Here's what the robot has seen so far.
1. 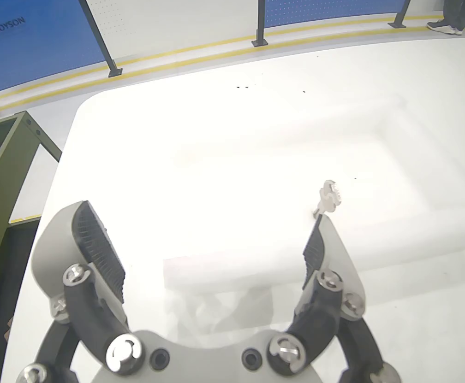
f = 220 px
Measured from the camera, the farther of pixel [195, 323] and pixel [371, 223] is pixel [371, 223].
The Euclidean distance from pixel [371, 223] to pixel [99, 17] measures 251.7 centimeters.
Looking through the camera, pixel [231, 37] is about 216.0 centimeters away.
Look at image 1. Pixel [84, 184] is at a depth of 24.6 centimeters.
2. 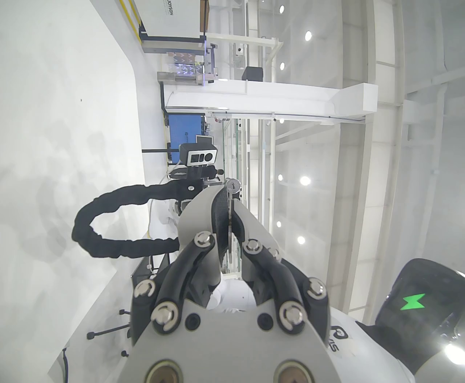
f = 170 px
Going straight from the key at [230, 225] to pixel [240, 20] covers 632.9 centimeters.
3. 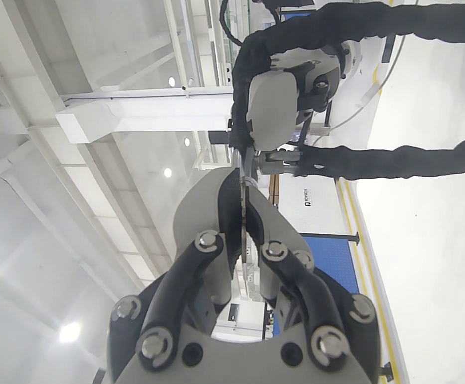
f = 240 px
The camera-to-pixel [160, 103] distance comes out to 450.4 centimeters.
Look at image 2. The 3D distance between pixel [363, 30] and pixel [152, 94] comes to 506.3 centimeters.
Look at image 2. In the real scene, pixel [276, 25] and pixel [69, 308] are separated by 677.8 centimeters, point to point.
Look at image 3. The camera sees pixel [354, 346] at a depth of 6.2 centimeters.
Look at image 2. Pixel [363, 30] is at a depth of 362.2 centimeters.
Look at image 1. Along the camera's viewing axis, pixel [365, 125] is 27.9 centimeters out.
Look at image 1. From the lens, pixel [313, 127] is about 27.2 centimeters away.
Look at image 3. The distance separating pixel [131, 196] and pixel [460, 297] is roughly 597.8 centimeters.
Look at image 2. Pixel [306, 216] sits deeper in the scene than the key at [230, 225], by 518.6 centimeters.
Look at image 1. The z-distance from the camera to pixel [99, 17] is 176.5 centimeters.
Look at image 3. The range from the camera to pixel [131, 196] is 564.2 centimeters.
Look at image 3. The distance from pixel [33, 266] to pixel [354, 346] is 540.2 centimeters.
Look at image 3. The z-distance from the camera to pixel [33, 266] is 404.5 centimeters.
